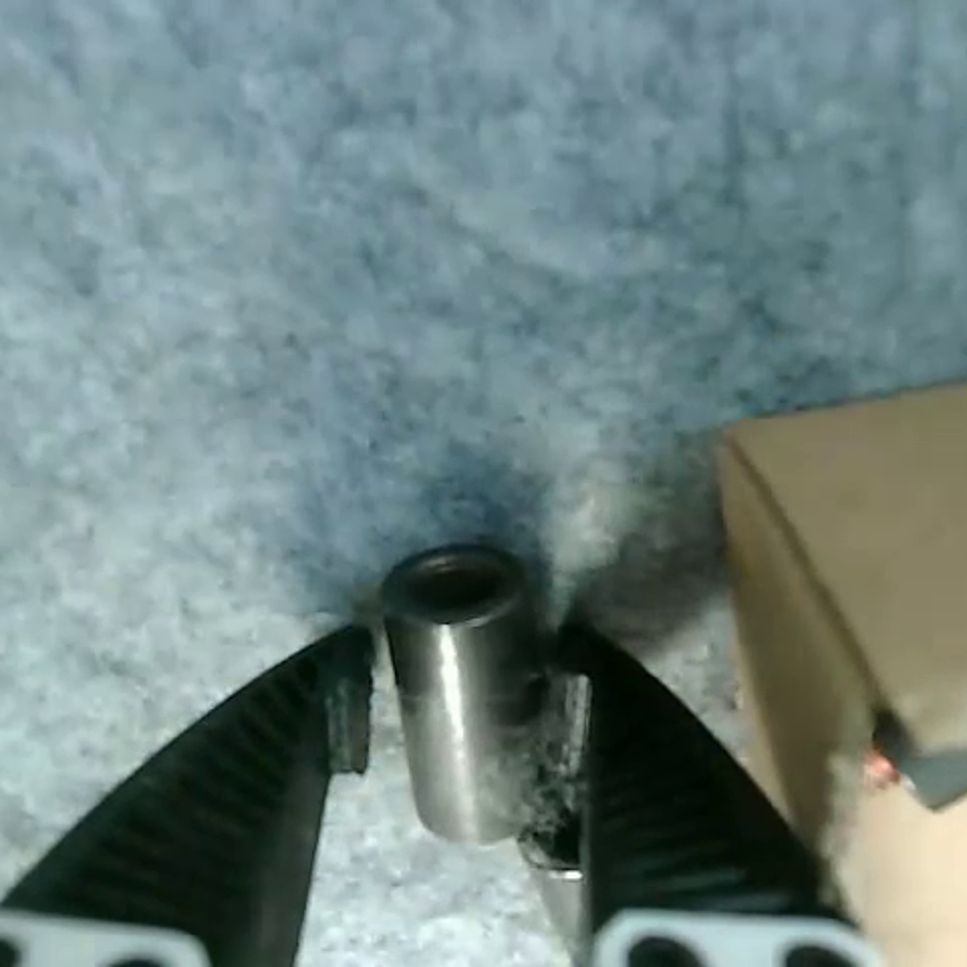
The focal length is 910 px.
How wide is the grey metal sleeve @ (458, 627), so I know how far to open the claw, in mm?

It's about 17 millimeters across.

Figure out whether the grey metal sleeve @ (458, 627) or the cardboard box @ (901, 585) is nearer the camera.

The cardboard box is in front.

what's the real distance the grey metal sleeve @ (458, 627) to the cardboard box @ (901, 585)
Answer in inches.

Estimated: 1.7 inches.

